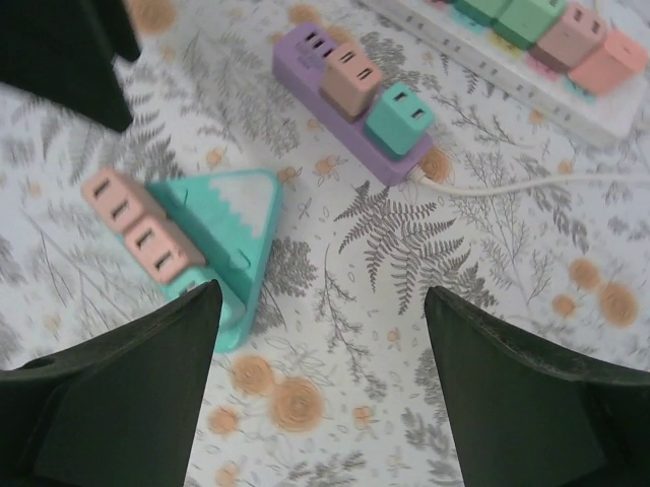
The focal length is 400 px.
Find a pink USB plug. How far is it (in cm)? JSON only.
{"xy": [156, 242], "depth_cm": 24.0}
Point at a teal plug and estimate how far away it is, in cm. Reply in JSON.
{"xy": [400, 117], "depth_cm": 28.7}
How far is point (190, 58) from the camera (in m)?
0.359
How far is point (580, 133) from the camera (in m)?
0.393
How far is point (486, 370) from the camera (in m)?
0.092
